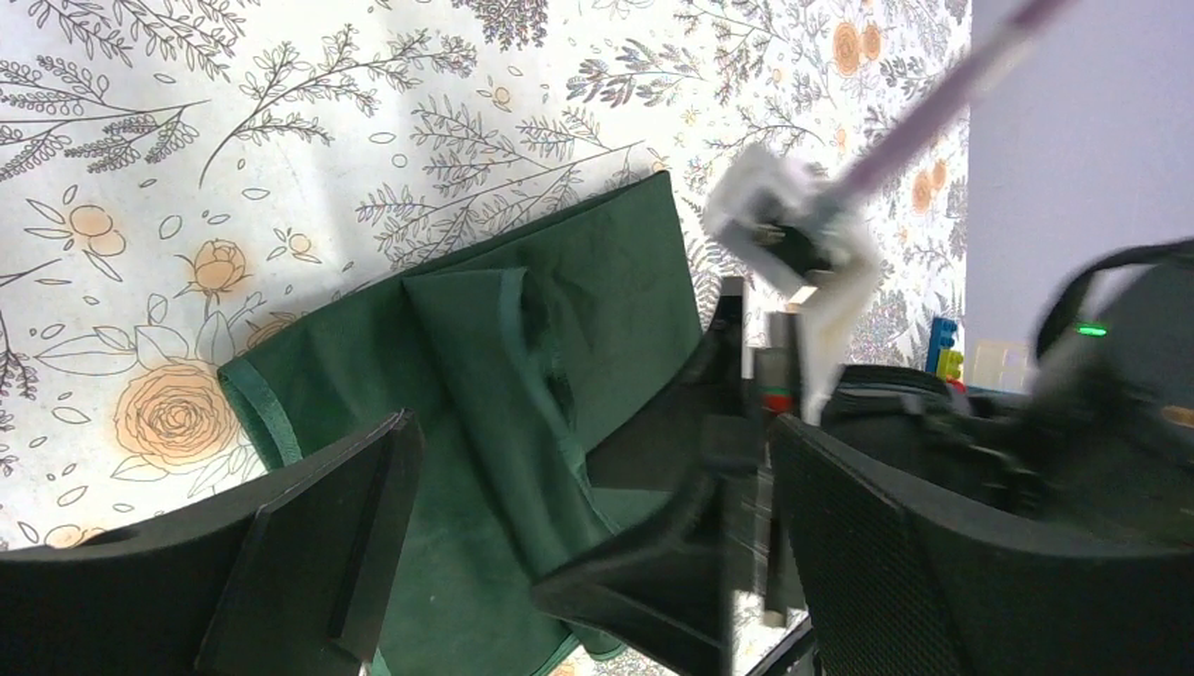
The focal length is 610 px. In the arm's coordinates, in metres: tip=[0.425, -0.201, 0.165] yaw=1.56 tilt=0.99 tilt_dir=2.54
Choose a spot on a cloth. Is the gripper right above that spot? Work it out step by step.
Cloth: pixel (511, 330)
Spot straight below the gripper: (374, 358)
Offset right in the image ≈ 0.047 m
Offset up in the image ≈ 0.013 m
Image right, in the arm's axes = (cos(yaw), sin(yaw)) = (cos(1.56), sin(1.56)) = (0.011, 1.000)
Image up, in the arm's axes = (-sin(yaw), cos(yaw)) = (-1.000, 0.011)
Move = offset right · image right + offset up · image up = 0.047 · (0.011, 1.000) + 0.013 · (-1.000, 0.011) = (-0.012, 0.047) m
New position = tip + move = (0.425, -0.201) + (-0.012, 0.047) = (0.413, -0.154) m
Distance to move = √((-0.012)² + 0.047²) = 0.049 m
Lined up (within 0.02 m)? 0.049 ≥ 0.02, so no
